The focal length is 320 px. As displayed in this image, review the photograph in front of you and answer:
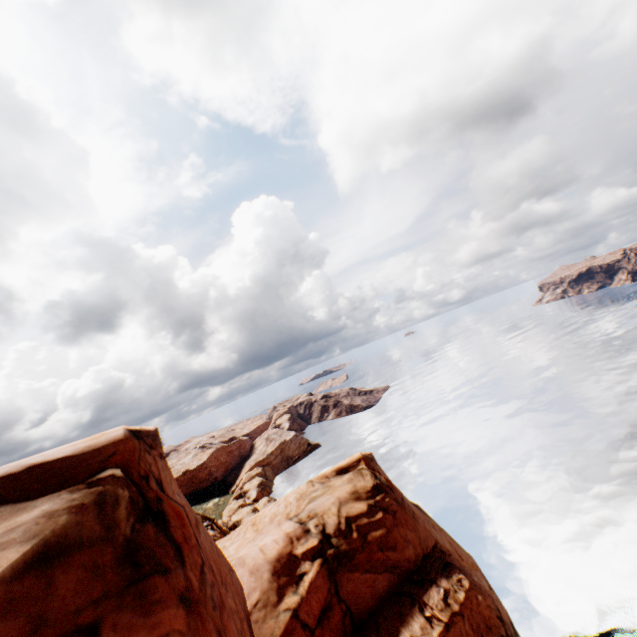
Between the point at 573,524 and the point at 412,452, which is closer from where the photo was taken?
the point at 573,524

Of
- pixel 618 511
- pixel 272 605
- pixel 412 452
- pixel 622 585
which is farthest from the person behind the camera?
pixel 412 452

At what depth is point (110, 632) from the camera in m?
3.94

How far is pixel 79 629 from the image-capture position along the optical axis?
3857 millimetres

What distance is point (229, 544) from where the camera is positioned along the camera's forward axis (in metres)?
19.0

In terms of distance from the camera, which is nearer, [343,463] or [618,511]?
[343,463]

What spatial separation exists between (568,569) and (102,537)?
41832mm

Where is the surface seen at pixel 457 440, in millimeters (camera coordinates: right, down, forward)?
(27927, 24524, 64062)

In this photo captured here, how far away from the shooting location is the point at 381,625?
1423cm

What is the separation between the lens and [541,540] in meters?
34.0

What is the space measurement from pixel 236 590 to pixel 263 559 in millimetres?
7361

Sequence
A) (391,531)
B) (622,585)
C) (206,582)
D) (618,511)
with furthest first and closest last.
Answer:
1. (618,511)
2. (622,585)
3. (391,531)
4. (206,582)

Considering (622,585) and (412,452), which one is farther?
(412,452)

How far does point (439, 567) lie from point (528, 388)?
72526mm

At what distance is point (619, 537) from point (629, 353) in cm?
5825

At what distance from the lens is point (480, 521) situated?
132 feet

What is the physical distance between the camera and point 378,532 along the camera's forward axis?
1731cm

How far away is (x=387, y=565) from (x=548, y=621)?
22048 millimetres

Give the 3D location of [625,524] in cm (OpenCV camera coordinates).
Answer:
(3082, 2063, 3197)

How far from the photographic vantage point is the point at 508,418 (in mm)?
64375

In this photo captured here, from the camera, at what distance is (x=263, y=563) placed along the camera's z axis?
15148mm

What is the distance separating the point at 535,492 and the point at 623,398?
28.6 m

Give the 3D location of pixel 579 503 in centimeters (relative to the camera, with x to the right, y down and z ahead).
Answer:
(3017, 2132, 3678)
